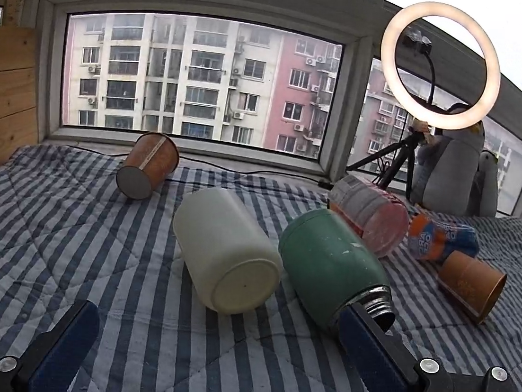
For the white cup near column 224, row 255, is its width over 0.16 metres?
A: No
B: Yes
A
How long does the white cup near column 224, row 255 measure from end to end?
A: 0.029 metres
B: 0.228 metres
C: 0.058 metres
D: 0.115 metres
D
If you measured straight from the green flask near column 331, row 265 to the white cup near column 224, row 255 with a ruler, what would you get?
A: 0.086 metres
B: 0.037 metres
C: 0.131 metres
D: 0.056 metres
A
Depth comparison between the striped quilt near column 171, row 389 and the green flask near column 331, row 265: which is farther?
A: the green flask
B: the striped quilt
A
